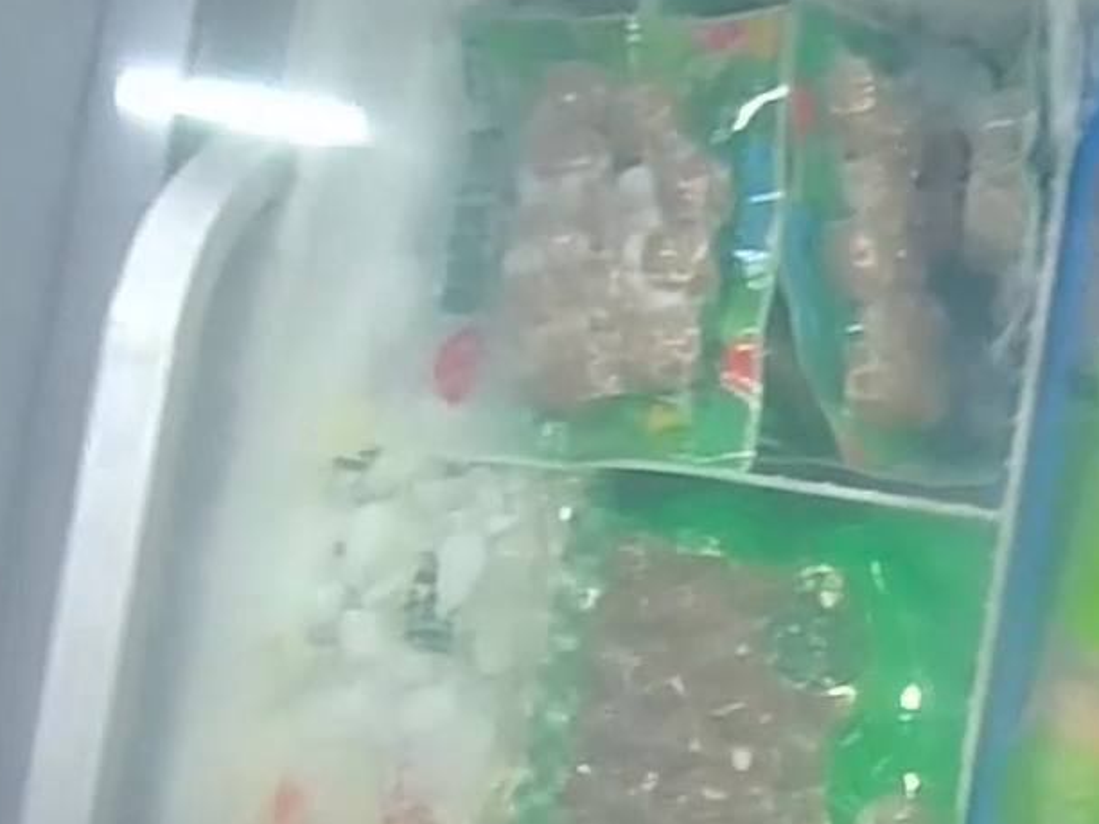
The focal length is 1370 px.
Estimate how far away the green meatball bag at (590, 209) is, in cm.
56.4
